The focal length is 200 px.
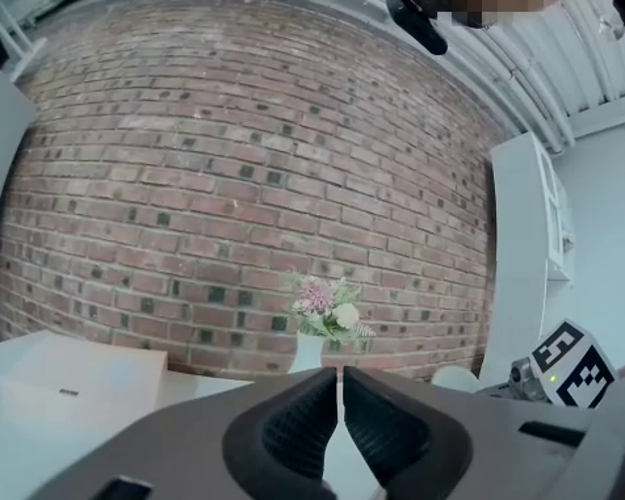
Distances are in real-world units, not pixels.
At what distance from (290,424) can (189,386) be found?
0.540 metres

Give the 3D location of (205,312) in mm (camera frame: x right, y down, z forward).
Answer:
(-300, 168, 509)

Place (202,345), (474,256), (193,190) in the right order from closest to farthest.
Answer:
1. (202,345)
2. (193,190)
3. (474,256)

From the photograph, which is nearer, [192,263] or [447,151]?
[192,263]

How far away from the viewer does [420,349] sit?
657 millimetres

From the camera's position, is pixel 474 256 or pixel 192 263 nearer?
pixel 192 263

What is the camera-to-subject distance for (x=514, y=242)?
2.182 ft

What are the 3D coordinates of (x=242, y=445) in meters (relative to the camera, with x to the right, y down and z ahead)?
(-0.022, 0.053, 0.039)

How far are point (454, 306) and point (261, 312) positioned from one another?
0.801m

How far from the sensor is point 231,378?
49.8 centimetres

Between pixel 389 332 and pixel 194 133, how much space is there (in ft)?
3.040

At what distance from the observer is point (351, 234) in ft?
2.078

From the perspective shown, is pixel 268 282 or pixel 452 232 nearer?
pixel 268 282

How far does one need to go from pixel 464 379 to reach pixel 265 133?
1.184 meters

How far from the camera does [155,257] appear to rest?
493mm

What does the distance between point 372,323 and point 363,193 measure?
0.449 metres

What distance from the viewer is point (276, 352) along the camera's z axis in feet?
1.766

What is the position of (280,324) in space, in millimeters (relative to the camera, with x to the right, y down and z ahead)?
(-97, 215, 550)

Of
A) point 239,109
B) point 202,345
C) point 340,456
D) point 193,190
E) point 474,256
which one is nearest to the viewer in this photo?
point 340,456

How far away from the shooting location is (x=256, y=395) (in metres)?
0.065

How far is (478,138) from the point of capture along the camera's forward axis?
0.925 metres

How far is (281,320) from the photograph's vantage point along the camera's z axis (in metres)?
0.552

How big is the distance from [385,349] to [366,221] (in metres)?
0.463
